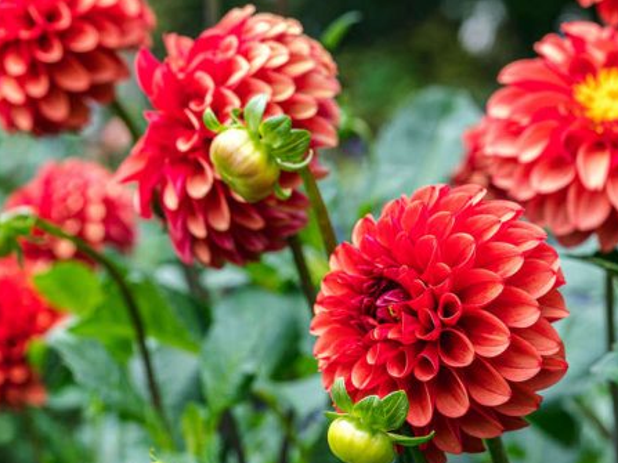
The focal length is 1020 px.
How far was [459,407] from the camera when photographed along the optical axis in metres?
0.40

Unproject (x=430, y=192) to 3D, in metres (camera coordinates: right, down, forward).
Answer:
(0.05, -0.02, 0.42)

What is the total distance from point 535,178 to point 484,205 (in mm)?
122

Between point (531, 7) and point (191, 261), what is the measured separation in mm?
3346

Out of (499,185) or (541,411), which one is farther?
(541,411)

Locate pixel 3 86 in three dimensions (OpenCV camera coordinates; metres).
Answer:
(-0.18, -0.09, 0.61)

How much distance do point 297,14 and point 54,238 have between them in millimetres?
2851

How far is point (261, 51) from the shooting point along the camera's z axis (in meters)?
0.50

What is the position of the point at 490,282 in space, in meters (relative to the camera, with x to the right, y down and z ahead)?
(0.07, 0.02, 0.40)

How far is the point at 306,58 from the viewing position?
1.69 feet

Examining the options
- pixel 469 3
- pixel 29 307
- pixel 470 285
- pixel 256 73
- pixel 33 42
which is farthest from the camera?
pixel 469 3

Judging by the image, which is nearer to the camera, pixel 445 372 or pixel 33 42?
pixel 445 372

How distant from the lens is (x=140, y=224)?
3.47ft

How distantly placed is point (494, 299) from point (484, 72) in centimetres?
367

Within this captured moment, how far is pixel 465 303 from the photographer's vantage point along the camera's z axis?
1.32ft

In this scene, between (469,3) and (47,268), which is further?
(469,3)

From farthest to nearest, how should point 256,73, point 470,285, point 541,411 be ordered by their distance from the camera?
1. point 541,411
2. point 256,73
3. point 470,285

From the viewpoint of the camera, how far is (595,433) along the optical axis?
0.89 meters

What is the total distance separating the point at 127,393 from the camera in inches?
27.8

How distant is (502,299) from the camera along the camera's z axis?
402 mm

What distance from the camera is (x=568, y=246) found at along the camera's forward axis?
1.73 ft

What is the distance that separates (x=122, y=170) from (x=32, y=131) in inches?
5.9

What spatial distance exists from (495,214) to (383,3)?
11.9 feet
